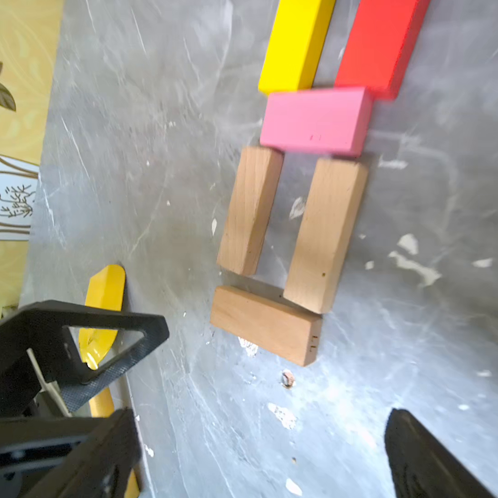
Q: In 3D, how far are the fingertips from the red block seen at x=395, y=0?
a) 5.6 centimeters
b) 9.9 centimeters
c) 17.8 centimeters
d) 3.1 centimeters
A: c
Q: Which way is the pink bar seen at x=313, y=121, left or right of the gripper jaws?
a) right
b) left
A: a
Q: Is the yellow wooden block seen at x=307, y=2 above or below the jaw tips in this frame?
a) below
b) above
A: b
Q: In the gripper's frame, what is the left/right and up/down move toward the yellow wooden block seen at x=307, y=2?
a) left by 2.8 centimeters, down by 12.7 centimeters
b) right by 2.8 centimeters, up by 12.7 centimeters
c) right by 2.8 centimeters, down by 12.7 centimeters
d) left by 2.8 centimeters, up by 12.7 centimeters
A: b
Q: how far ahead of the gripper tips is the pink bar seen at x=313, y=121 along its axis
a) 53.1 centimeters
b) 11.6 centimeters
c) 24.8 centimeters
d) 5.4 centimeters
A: b
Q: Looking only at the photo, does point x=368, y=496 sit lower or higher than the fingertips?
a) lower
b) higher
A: a
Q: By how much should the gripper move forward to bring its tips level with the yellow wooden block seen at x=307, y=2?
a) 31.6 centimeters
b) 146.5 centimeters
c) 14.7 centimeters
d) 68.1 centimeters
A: c
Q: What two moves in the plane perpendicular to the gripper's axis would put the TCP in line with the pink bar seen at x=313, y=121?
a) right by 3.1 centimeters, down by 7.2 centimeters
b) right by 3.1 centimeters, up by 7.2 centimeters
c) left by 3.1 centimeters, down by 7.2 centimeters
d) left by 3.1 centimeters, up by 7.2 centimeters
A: b
